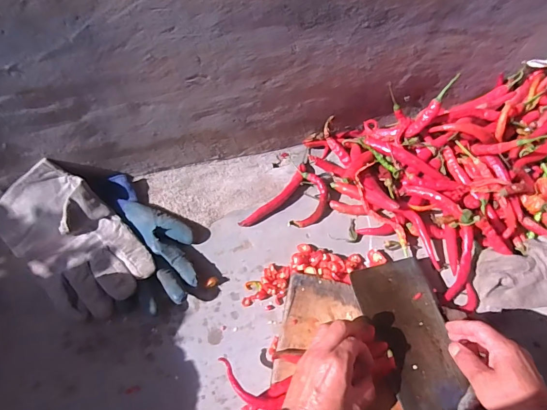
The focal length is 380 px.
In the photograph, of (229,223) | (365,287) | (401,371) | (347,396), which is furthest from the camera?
(229,223)

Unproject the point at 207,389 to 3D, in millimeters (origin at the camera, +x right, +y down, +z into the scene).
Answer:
(-78, 219, 454)

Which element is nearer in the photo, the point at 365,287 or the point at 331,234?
the point at 365,287

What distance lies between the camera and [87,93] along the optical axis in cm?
45.5

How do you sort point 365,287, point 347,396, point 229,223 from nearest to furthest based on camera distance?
point 347,396 → point 365,287 → point 229,223

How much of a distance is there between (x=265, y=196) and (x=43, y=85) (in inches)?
12.86

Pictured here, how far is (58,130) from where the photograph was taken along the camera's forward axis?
0.487 metres

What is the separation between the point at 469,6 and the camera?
529mm

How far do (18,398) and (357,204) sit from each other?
1.659 ft

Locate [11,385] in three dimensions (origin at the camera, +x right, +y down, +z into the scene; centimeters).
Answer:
(-30.3, 20.9, 44.4)

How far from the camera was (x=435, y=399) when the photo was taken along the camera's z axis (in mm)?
442

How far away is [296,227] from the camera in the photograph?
22.55 inches

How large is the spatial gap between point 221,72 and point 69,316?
1.188 ft

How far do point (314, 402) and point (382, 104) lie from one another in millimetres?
470

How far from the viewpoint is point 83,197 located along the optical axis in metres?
0.518

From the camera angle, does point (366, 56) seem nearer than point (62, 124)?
No

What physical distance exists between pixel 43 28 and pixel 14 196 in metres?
0.256

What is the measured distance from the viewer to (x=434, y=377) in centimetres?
45.4

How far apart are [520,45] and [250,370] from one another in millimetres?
670

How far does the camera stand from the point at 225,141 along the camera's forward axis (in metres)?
0.592

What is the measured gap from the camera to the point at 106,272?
1.609ft

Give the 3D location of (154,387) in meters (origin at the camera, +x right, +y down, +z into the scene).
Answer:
(-0.140, 0.215, 0.451)
